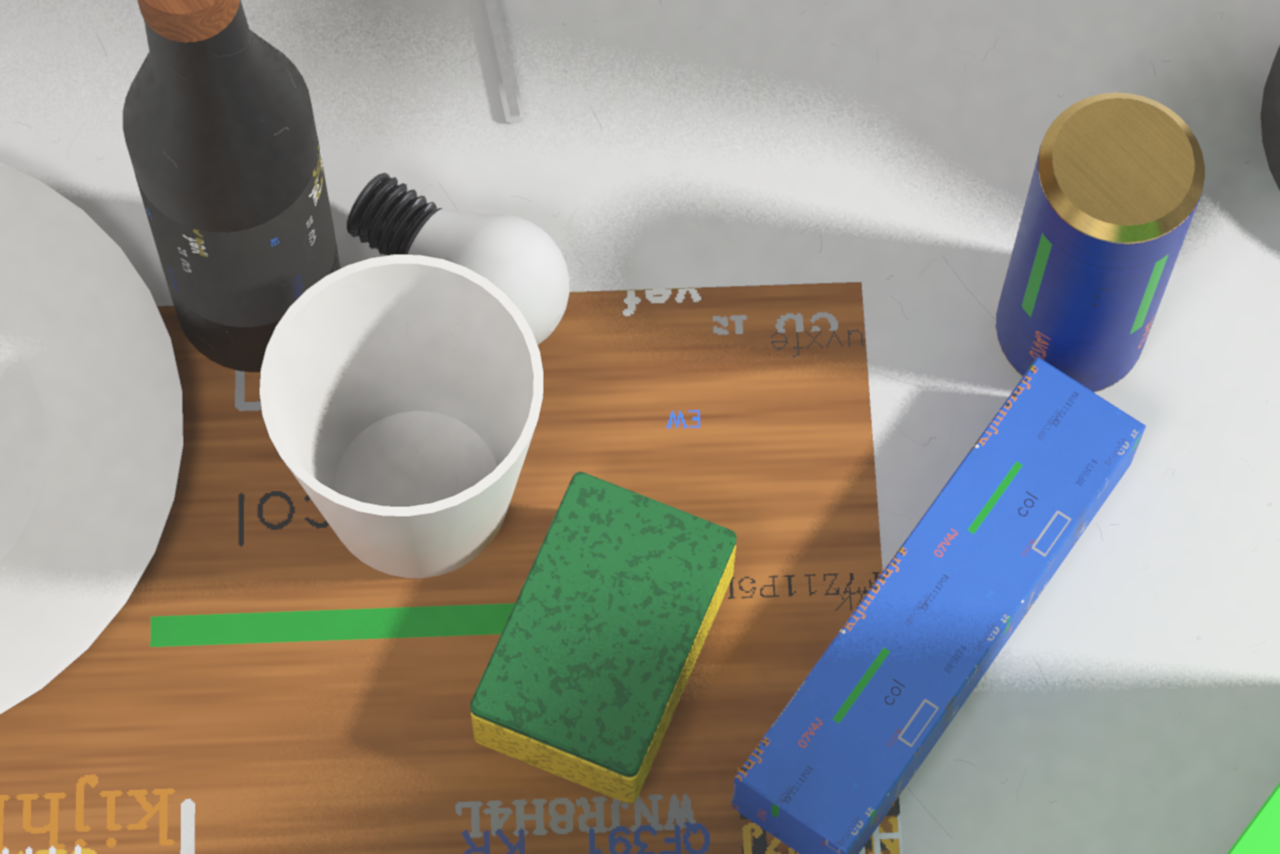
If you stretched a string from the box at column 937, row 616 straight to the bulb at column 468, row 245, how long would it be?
8.0 inches
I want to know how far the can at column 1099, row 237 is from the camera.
41.5 inches
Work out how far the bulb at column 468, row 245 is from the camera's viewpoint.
44.9 inches
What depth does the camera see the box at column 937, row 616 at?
43.4 inches
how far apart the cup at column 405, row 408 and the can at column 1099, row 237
10.1 inches
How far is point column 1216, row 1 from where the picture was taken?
48.5 inches
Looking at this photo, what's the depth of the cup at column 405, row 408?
45.8 inches
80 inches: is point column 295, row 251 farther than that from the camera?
no
